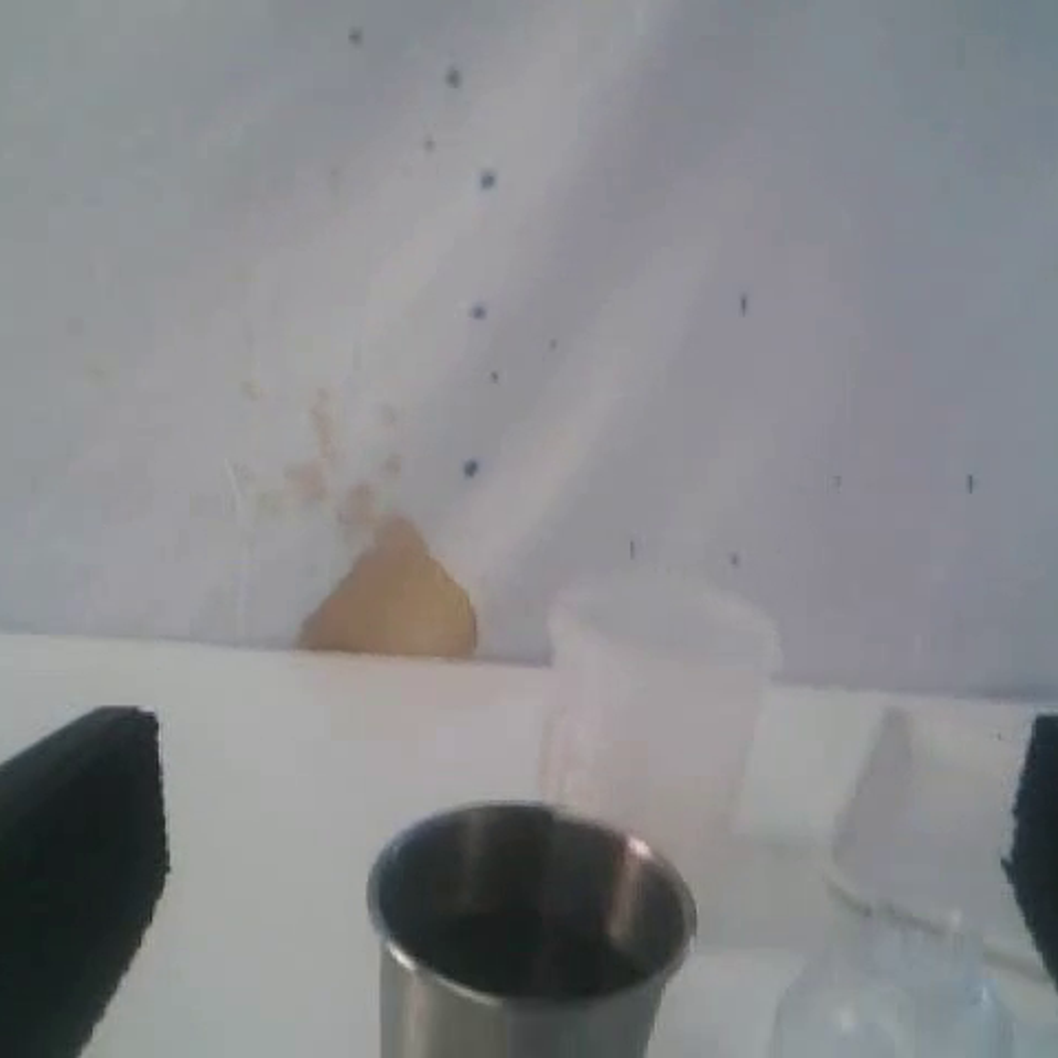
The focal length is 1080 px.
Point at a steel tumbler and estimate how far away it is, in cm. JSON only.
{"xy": [530, 937], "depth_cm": 32.6}
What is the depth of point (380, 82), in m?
0.58
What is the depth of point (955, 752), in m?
0.66
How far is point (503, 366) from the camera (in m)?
0.64
